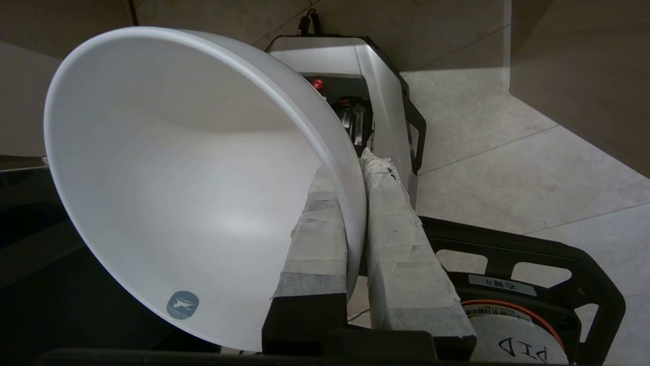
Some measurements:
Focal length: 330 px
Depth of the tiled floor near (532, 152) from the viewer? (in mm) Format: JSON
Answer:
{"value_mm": 1067}
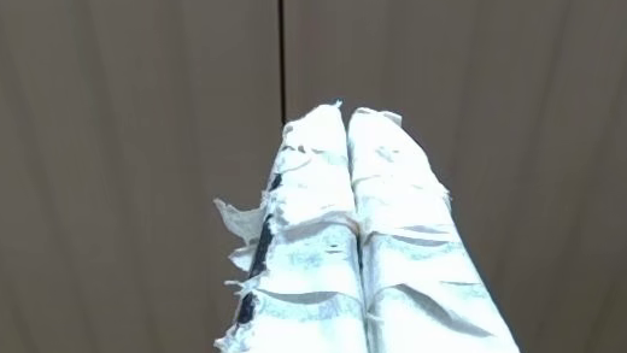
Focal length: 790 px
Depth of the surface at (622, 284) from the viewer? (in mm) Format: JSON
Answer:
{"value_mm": 602}
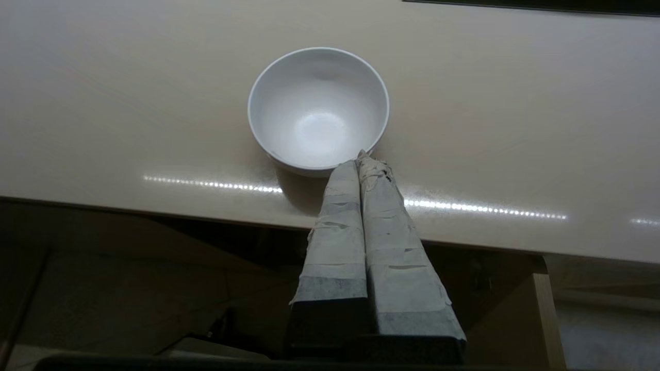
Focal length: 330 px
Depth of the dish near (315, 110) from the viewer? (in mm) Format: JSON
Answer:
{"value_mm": 327}
